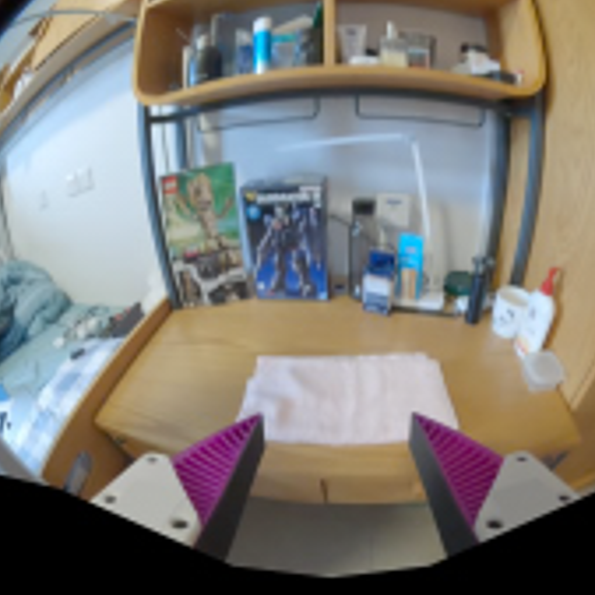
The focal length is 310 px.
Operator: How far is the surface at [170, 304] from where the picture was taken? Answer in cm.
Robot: 82.1
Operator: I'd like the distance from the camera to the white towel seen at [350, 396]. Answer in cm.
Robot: 50.2
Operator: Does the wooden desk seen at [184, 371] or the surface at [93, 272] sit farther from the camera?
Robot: surface at [93, 272]
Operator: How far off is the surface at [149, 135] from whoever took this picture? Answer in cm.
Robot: 60.0
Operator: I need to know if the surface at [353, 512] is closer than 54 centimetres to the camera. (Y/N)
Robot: N
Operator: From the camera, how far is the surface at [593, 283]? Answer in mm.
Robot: 339
